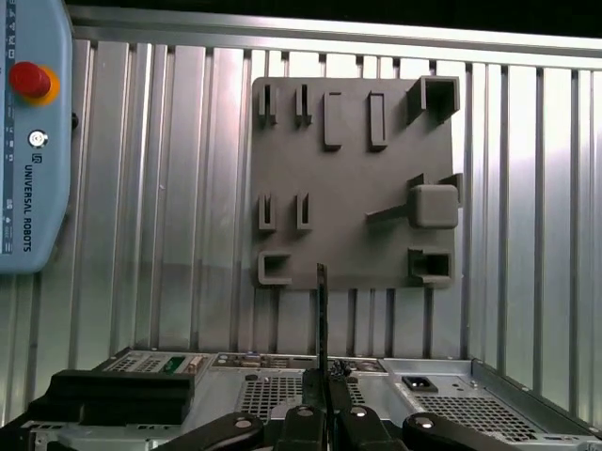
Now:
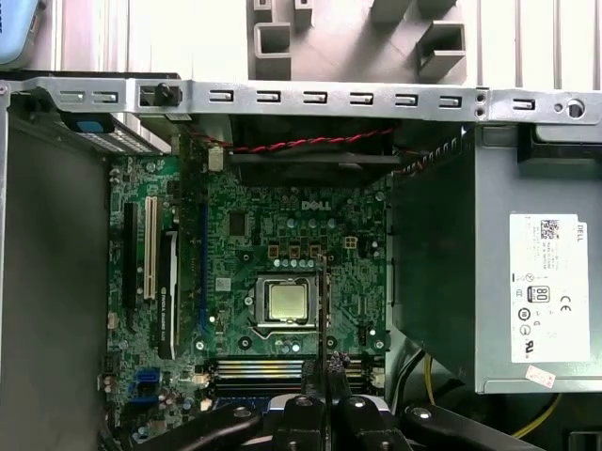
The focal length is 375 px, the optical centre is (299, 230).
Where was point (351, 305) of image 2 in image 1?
out of view
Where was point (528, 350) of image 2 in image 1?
out of view
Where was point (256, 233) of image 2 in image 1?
hidden
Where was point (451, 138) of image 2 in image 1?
hidden
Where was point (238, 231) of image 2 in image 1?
hidden
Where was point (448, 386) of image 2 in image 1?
out of view
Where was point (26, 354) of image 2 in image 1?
out of view
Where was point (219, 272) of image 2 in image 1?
out of view
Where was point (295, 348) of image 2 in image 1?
out of view
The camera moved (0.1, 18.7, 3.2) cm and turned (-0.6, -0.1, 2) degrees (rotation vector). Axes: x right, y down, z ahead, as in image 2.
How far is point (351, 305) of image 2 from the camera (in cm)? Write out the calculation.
Match in image 1: out of view, so can't triangulate
Depth by eye ≈ 33.3 cm
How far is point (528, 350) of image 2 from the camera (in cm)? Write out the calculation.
Match in image 1: out of view, so can't triangulate
Depth by eye ≈ 19.3 cm
